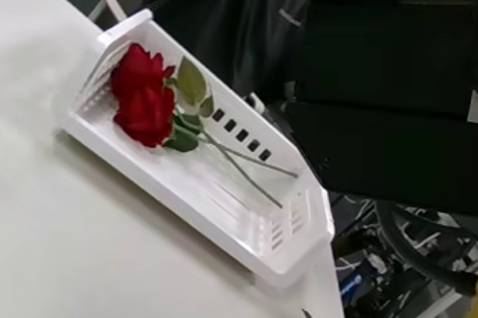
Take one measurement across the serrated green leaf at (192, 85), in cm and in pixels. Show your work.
Actual size: about 6.6 cm
Opposite edges: (181, 63), (201, 102)
Apparent size = sqrt((201 - 181)^2 + (102 - 63)^2) = 44 px
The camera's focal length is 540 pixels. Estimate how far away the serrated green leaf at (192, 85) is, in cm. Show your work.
Distance from the camera = focal length * actual size / apparent size = 540 * 6.6 / 44 = 81.0 cm
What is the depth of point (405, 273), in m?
1.045
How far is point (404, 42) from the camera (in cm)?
11.6
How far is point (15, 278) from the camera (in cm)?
43.2
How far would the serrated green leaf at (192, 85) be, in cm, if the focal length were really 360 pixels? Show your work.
Distance from the camera = focal length * actual size / apparent size = 360 * 6.6 / 44 = 54.0 cm
